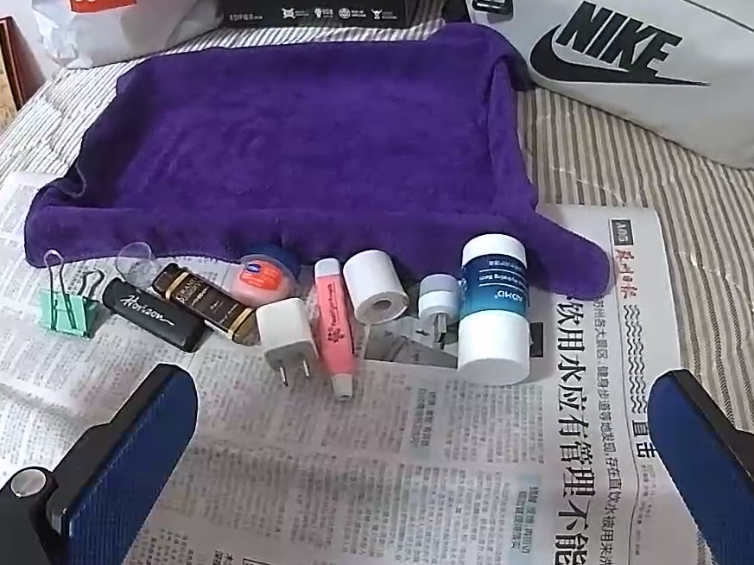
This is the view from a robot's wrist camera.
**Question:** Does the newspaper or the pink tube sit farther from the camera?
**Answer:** pink tube

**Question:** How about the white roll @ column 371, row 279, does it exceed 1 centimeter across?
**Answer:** yep

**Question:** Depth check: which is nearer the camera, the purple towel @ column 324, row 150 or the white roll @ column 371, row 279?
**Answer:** white roll

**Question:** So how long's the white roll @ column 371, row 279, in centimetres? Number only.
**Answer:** 4.1

